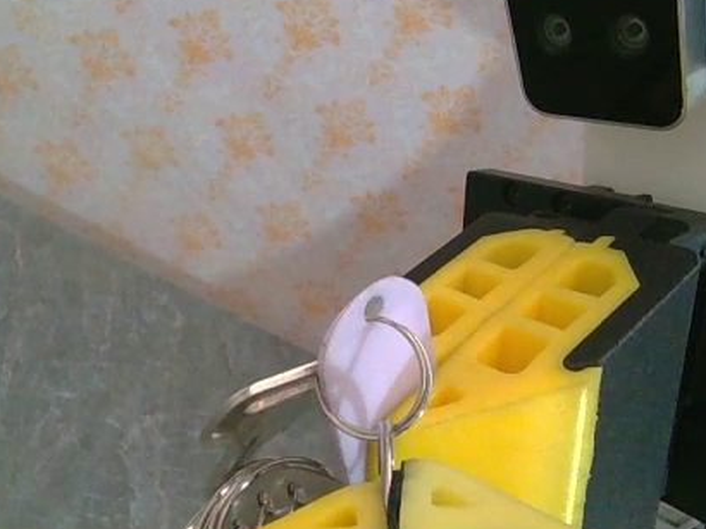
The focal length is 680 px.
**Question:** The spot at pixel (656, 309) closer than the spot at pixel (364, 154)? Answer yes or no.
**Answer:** Yes

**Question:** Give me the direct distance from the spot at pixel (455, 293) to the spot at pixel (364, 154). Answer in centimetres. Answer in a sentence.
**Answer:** That's roughly 49.7 centimeters.

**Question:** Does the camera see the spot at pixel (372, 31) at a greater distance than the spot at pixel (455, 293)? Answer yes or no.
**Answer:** Yes

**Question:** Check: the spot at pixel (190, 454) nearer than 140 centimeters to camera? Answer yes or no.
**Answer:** Yes

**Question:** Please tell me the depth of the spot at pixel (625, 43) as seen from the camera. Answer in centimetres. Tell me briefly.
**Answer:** Looks like 13.5 centimeters.

